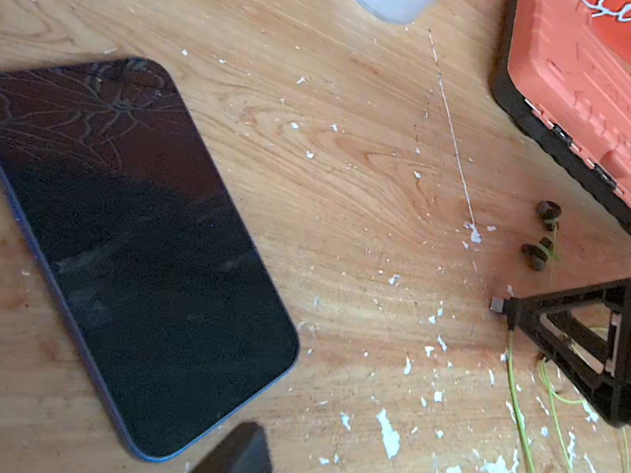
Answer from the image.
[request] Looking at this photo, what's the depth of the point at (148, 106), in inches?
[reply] 9.9 in from the camera.
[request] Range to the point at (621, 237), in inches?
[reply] 17.6 in or so.
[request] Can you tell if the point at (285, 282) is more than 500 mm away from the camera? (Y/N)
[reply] N.
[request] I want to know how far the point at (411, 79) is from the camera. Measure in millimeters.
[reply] It's 359 mm away.
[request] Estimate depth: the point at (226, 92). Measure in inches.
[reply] Estimated at 10.9 in.
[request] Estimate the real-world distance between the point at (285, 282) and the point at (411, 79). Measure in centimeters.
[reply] Looks like 18.2 cm.
